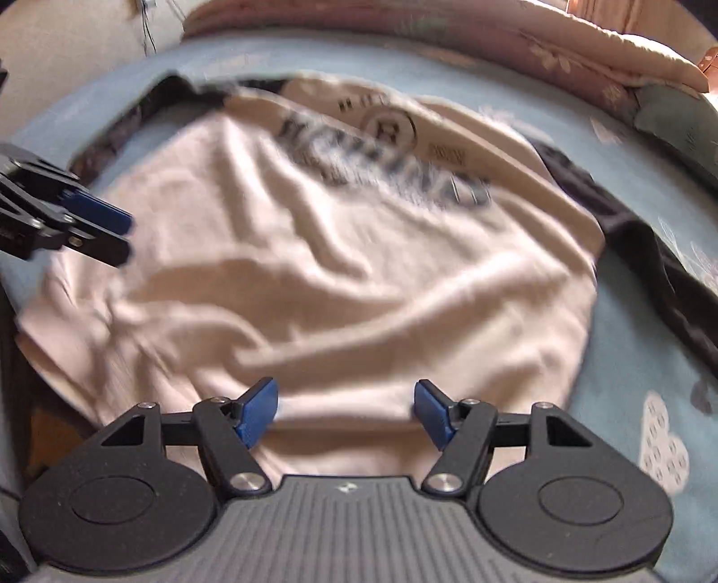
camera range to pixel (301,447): 156 millimetres.
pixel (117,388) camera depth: 160 millimetres.
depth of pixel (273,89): 375 millimetres.
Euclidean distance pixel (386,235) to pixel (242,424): 177 millimetres.
